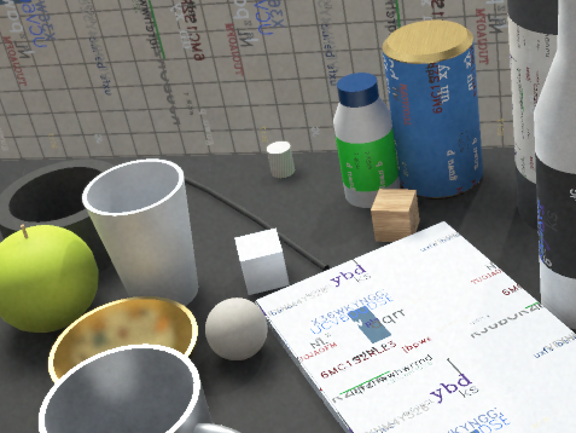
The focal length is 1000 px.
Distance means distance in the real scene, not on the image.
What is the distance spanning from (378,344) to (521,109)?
0.612ft

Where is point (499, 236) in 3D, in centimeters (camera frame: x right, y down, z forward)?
(15.1, 1.4, 71.0)

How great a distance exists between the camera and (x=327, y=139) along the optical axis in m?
1.266

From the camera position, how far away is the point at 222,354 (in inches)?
24.94

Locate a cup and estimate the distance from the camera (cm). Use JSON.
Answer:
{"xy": [147, 232], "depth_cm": 65.5}

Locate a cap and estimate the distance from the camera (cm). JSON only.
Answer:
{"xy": [280, 160], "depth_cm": 81.7}

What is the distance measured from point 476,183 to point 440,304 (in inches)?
5.89

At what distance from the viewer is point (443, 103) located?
27.99 inches

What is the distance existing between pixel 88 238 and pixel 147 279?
0.085 meters

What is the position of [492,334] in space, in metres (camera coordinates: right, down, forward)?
(0.126, 0.073, 0.612)

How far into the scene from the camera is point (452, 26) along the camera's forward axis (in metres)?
0.726

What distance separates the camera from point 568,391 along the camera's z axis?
0.563 metres

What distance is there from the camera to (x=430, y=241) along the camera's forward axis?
70.3 centimetres

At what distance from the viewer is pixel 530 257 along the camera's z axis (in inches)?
26.94

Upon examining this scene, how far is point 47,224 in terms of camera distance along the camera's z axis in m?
0.735
